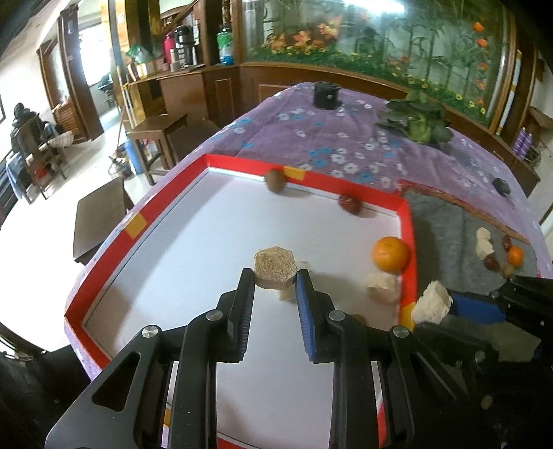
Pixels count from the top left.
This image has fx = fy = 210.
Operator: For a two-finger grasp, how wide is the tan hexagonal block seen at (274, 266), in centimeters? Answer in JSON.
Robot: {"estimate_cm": 2.4}
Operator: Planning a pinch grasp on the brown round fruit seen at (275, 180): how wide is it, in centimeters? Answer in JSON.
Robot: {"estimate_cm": 2.4}
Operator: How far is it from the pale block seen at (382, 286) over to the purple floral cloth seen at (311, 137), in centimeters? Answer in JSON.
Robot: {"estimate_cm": 28.3}
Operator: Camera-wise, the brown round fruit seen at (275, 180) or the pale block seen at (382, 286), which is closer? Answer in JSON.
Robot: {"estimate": "pale block"}
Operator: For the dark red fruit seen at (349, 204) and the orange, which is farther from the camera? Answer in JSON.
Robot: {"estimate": "dark red fruit"}
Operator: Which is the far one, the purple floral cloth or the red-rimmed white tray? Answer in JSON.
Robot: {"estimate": "purple floral cloth"}
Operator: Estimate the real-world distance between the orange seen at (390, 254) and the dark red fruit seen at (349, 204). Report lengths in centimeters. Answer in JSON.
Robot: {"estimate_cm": 7.6}
